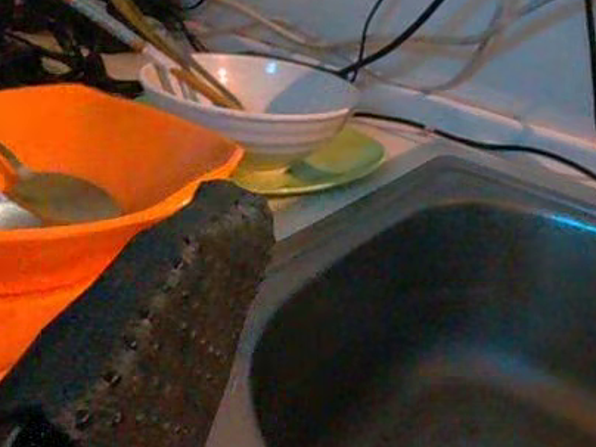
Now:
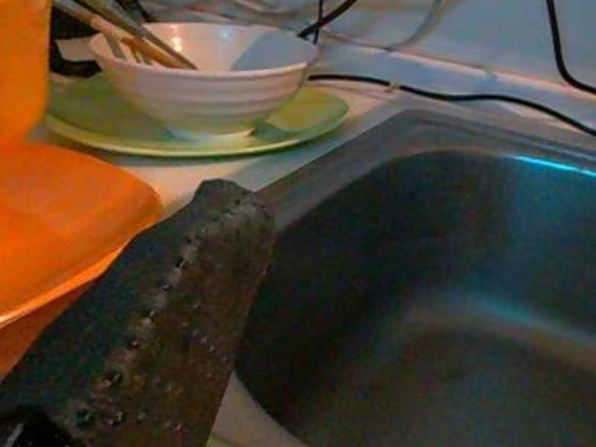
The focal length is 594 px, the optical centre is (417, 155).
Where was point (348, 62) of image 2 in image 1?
[386, 102]
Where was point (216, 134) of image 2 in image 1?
[253, 170]
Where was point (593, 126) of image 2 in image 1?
out of view
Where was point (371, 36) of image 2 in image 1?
[409, 77]
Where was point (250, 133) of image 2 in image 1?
[286, 171]
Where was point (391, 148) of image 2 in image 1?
[423, 196]
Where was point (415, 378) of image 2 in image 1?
[427, 431]
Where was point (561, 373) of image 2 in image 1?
[576, 440]
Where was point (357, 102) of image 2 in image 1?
[393, 144]
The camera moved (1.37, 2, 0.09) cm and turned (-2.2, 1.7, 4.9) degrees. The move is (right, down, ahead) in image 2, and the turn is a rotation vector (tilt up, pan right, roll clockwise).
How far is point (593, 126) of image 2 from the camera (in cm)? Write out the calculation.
In image 1: out of view, so can't triangulate
Depth by eye ≈ 54.3 cm
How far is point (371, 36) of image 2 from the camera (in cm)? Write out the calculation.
In image 1: (409, 77)
Lens distortion: small
Corrected for the turn = (409, 77) rotated by (2.2, -1.7, -4.9) degrees = (384, 55)
Parallax in y = 55 − 36 = 19 px
Pixels from centre = 55 − 155 = -100 px
Depth = (focal length × move down − pixels from centre × move ahead) / parallax = (594 × 2 − (-100) × 0.09) / 19 = (1188 − (-9)) / 19 = 1197 / 19 = 63.0 cm
